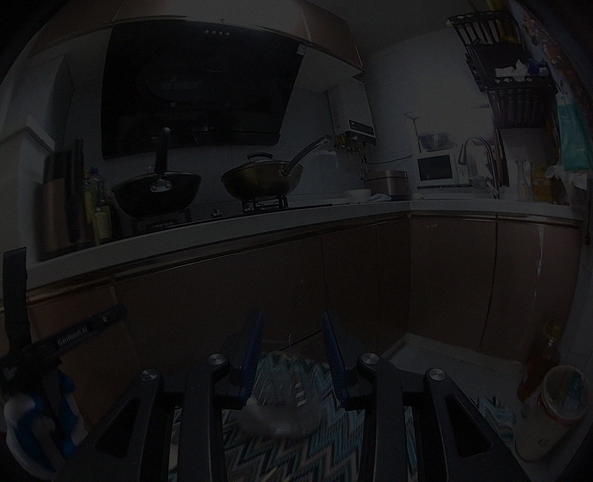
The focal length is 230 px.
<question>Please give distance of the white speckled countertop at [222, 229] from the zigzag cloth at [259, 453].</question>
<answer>~0.447 m</answer>
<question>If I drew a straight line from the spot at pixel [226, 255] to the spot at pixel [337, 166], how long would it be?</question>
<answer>~1.217 m</answer>
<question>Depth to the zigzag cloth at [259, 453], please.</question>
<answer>~0.255 m</answer>
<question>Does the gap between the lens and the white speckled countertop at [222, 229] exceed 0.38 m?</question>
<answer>yes</answer>
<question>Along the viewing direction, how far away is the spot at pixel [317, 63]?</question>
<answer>~0.901 m</answer>
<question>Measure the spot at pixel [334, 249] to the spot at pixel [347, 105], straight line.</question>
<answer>~1.189 m</answer>
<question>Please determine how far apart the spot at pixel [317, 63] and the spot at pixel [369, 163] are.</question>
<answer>~0.922 m</answer>
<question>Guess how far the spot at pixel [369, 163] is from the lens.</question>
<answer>~1.630 m</answer>
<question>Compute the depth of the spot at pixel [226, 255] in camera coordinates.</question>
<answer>~0.508 m</answer>
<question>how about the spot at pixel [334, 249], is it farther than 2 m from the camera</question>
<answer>no</answer>
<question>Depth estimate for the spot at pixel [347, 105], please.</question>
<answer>~1.273 m</answer>
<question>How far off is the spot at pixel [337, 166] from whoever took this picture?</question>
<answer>~1.454 m</answer>
